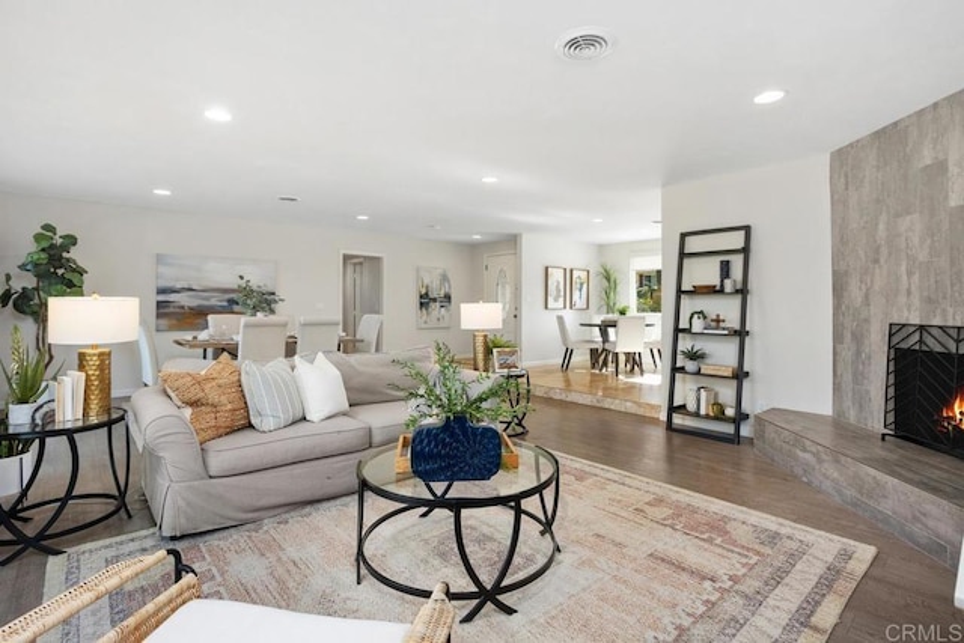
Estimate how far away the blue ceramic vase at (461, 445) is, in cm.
218.2
